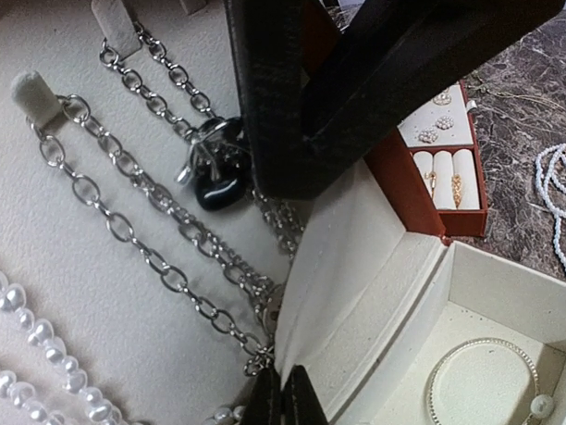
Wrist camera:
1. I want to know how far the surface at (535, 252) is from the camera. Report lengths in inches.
The depth is 5.9 inches.
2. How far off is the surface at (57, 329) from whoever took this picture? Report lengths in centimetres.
Around 6.0 centimetres.
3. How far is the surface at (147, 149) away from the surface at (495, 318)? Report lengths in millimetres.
Just about 169 millimetres.
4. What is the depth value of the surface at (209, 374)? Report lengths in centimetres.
That's 8.4 centimetres.
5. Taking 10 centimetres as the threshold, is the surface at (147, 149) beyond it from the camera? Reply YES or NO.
NO
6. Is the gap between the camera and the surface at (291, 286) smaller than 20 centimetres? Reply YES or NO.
YES
